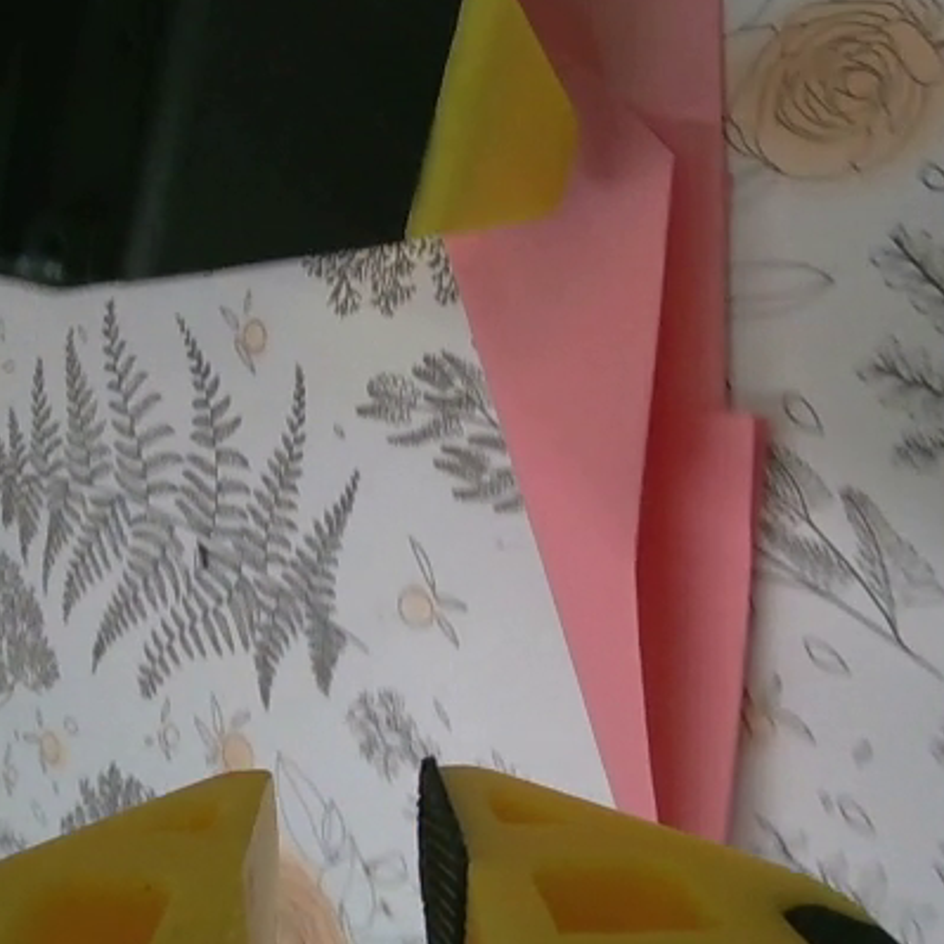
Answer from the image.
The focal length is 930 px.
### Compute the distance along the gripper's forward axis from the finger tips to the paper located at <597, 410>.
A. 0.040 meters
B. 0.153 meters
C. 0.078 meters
C

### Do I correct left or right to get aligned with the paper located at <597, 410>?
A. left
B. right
B

